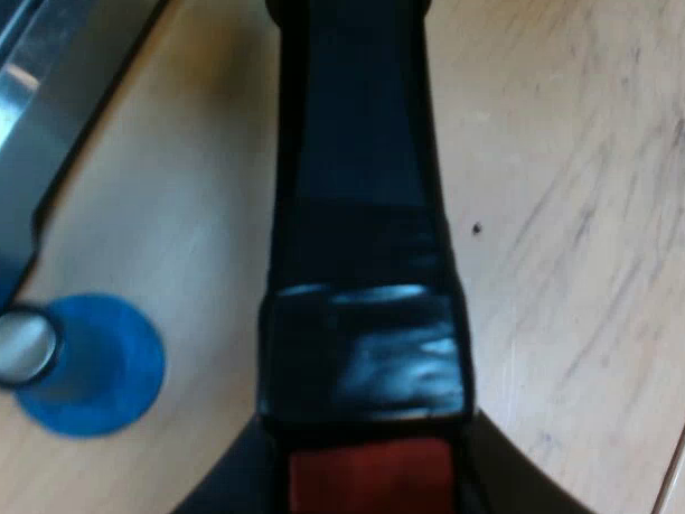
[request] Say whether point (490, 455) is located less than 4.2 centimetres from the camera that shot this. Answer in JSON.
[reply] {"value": false}
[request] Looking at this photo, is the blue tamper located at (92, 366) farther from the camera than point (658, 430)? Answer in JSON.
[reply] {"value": false}
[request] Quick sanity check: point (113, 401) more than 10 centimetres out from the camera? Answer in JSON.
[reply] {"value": true}
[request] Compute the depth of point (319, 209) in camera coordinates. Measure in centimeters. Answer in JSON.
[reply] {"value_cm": 8.8}
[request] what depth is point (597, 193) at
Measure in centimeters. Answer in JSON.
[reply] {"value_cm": 27.2}
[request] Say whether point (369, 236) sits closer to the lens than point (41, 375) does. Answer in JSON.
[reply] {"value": true}
